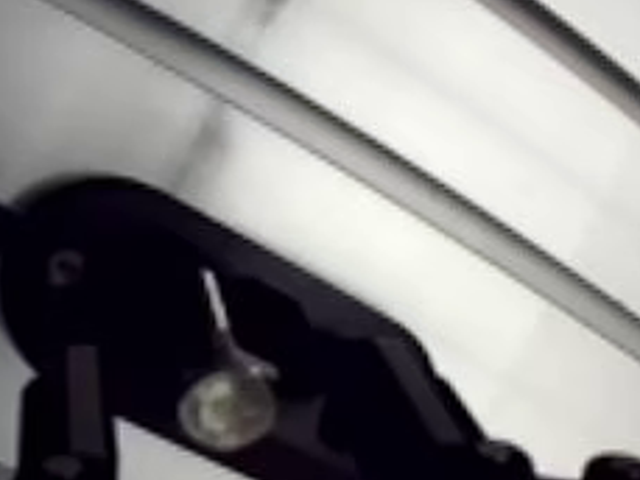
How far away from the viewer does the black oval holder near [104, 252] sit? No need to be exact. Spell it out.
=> Eight inches.
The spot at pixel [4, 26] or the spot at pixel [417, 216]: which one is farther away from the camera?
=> The spot at pixel [417, 216].
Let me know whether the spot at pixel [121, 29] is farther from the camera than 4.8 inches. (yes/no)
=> Yes.
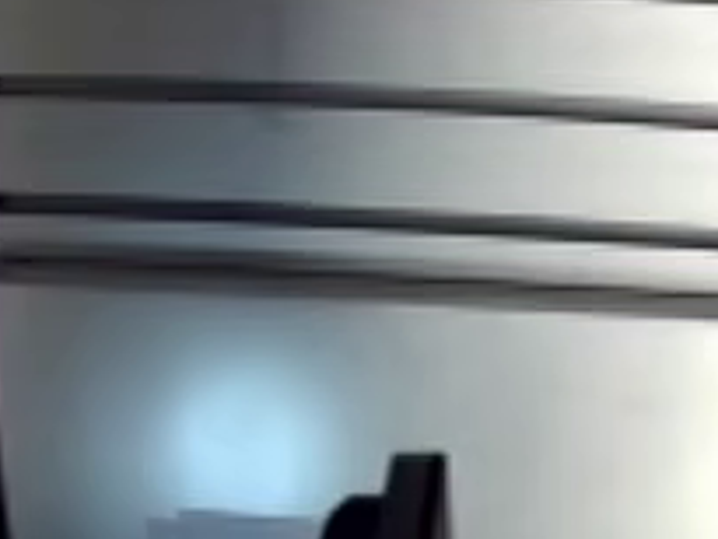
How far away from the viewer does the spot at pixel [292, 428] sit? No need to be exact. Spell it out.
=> Twenty-two inches.
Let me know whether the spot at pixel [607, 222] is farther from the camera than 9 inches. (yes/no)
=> Yes.
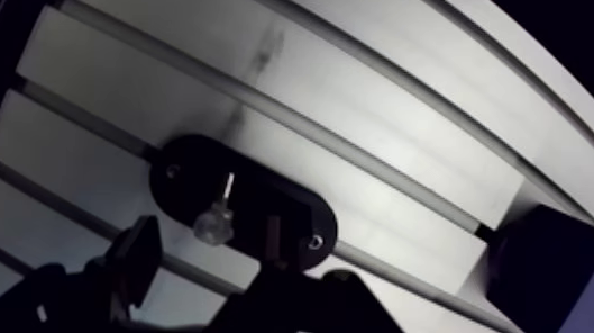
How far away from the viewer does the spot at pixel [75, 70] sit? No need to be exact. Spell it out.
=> Eight inches.
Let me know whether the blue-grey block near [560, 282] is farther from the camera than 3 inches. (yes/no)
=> Yes.
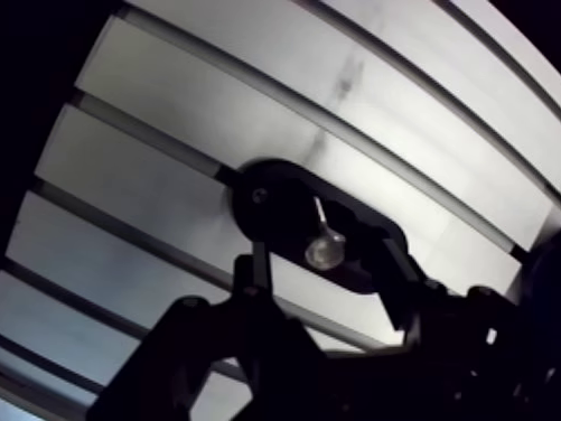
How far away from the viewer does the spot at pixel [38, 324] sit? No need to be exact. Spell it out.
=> Eight inches.
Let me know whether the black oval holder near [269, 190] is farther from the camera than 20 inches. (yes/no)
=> No.
